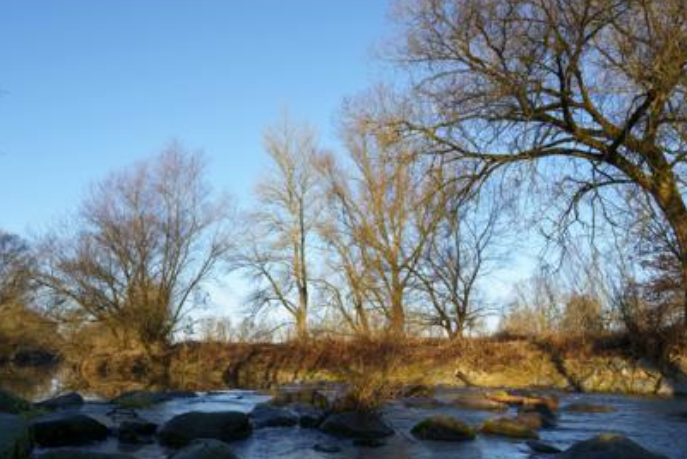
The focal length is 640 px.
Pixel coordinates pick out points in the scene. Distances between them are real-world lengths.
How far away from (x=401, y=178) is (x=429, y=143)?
7.62 m

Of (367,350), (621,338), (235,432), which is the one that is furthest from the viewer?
(367,350)

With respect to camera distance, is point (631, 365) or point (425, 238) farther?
point (425, 238)

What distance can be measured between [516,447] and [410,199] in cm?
1494

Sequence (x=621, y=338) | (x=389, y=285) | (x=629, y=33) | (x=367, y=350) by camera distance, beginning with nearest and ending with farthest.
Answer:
1. (x=629, y=33)
2. (x=621, y=338)
3. (x=367, y=350)
4. (x=389, y=285)

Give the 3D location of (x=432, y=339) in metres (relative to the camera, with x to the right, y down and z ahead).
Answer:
(2.98, 3.74, 22.01)

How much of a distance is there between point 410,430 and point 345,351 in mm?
13356

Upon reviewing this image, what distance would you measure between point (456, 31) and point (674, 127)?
193 inches

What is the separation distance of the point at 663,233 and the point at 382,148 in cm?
645

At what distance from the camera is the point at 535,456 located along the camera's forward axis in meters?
6.89

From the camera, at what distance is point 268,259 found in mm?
29519

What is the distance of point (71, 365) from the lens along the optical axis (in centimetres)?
3129

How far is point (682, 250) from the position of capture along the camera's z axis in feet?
47.5

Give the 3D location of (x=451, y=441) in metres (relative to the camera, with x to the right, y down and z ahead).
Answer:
(1.28, 2.55, 7.83)

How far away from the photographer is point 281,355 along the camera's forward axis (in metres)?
23.5

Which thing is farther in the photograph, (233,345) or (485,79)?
(233,345)

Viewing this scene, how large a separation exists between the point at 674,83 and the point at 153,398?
1204 centimetres

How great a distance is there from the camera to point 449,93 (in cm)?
1480

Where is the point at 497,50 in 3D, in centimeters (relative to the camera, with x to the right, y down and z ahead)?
(328, -384, 1411)

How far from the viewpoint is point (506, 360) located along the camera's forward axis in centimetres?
1734

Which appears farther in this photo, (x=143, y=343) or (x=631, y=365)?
(x=143, y=343)

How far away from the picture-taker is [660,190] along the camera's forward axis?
1437 centimetres

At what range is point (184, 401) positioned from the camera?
13393 mm
